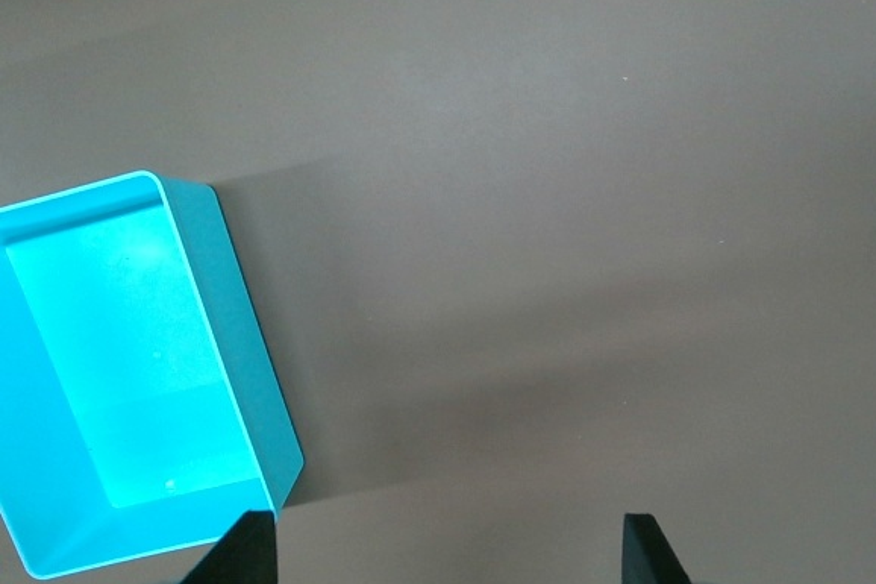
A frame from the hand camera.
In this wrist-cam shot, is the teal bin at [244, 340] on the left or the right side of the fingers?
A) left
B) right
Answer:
A
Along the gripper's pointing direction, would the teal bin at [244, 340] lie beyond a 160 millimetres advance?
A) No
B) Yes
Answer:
B
